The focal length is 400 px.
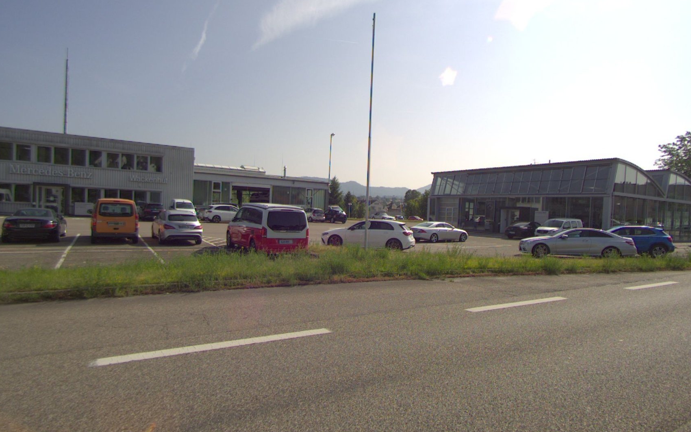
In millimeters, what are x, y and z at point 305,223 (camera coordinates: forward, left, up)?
(14676, 1470, -288)

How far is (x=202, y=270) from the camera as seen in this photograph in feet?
29.3

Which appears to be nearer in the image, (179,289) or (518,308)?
(518,308)

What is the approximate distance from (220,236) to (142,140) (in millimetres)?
20415

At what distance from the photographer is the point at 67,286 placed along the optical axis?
25.0 feet

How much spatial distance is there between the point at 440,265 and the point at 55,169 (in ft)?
111

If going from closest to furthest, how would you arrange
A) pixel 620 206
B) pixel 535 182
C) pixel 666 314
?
pixel 666 314
pixel 620 206
pixel 535 182

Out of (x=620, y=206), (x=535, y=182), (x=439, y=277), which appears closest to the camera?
(x=439, y=277)

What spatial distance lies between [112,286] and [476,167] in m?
43.2

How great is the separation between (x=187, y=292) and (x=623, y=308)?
849 centimetres

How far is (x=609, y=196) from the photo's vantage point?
33816mm

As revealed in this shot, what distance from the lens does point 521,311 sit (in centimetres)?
723

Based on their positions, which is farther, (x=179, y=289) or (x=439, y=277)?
(x=439, y=277)

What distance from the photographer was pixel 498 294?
29.1 ft

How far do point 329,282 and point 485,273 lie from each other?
17.1 feet

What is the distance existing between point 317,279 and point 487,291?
4026 millimetres

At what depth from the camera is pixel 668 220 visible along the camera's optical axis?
40378mm

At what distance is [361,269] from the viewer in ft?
36.0

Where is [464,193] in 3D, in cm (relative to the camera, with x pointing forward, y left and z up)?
(4577, -1345, 246)

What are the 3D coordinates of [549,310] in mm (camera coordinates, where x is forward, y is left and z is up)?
(7412, -3712, -1651)

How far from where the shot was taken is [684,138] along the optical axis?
7556cm

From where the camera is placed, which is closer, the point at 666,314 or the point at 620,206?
the point at 666,314

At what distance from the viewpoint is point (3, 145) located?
116 ft
